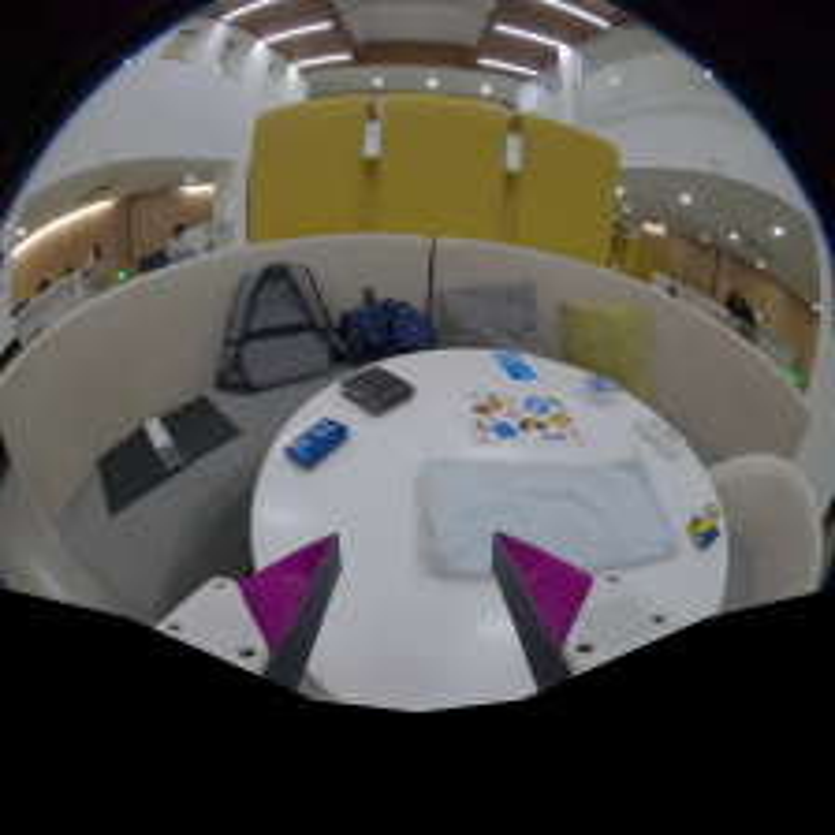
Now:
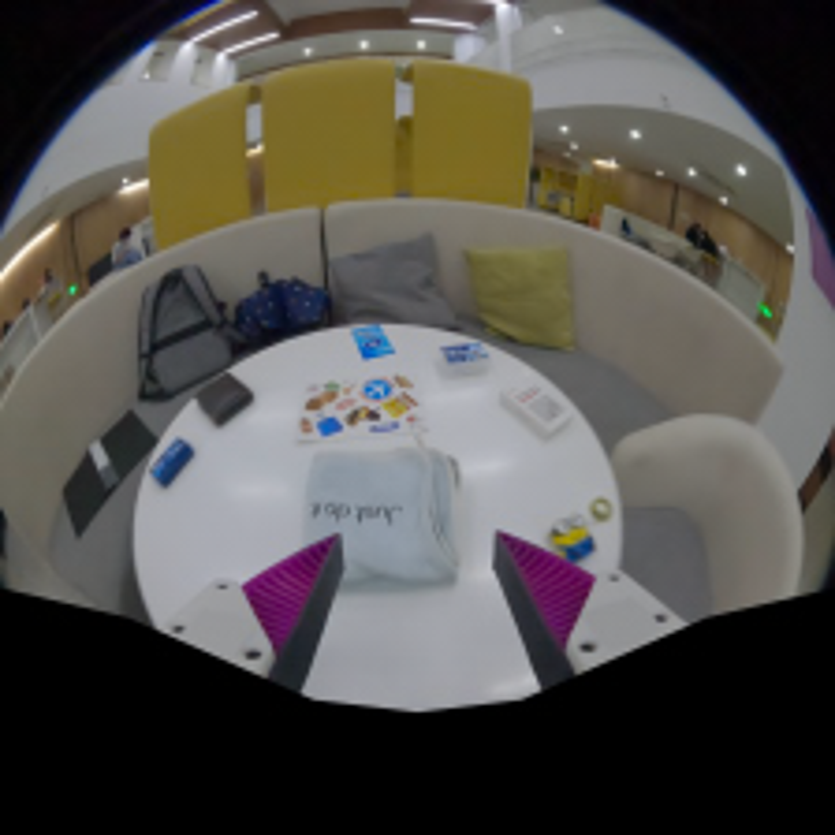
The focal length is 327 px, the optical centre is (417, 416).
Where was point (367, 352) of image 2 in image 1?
[514, 373]
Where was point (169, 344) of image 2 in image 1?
[264, 337]
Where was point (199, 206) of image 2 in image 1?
[305, 208]
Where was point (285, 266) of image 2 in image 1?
[391, 287]
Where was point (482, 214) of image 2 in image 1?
[578, 269]
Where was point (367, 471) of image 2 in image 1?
[556, 469]
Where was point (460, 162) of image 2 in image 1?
[557, 217]
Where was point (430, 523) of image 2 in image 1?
[618, 513]
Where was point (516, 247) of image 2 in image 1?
[605, 304]
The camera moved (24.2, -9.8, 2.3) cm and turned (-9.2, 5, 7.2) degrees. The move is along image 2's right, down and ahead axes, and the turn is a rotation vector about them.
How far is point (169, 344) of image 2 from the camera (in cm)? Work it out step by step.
Match in image 1: (264, 337)
Lens distortion: too large to triangulate
Estimated depth ≈ 91.3 cm
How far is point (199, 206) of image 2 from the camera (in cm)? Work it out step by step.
Match in image 1: (305, 208)
Lens distortion: too large to triangulate
Estimated depth ≈ 93.7 cm
